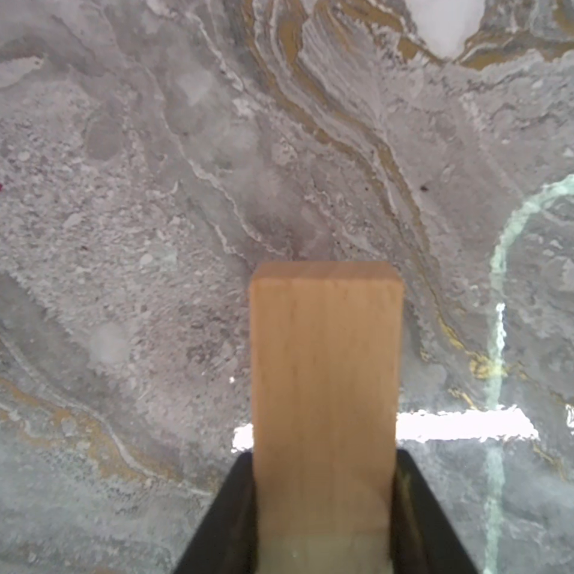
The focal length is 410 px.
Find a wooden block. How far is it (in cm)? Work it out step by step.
Location: (323, 308)
Edges: (254, 434), (394, 434)
Size in pixels = 394 − 254 = 140 px
Real size ≈ 2.8 cm
Depth = focal length × real size / size in pixels = 410 × 2.8 / 140 = 8.2 cm
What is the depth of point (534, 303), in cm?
11.4
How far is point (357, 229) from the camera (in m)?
0.111
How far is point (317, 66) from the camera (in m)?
0.105
